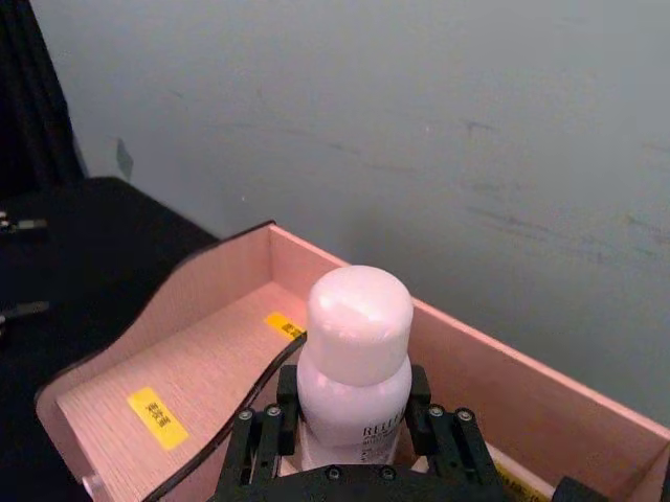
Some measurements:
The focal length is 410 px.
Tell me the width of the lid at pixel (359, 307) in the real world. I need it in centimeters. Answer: Just about 3.1cm.
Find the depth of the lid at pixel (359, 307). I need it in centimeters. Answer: Its depth is about 12.1cm.
